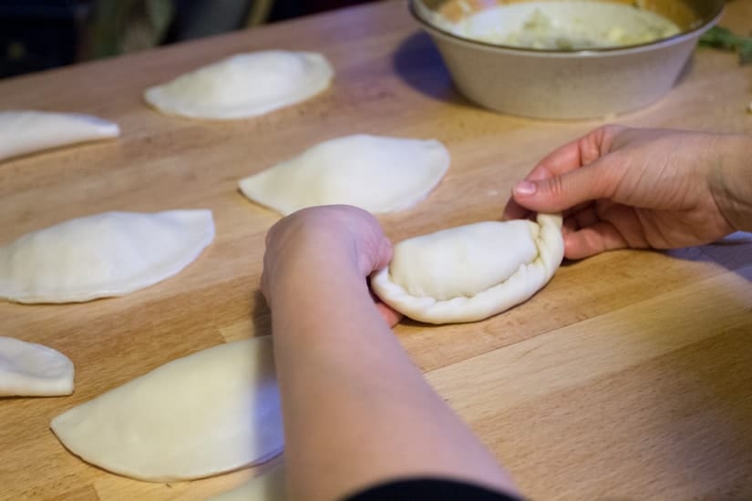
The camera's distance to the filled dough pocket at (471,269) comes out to 658 mm.
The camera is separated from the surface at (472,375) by 615 mm.
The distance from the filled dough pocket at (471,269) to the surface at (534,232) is 55 mm.
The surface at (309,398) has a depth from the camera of 508 mm.
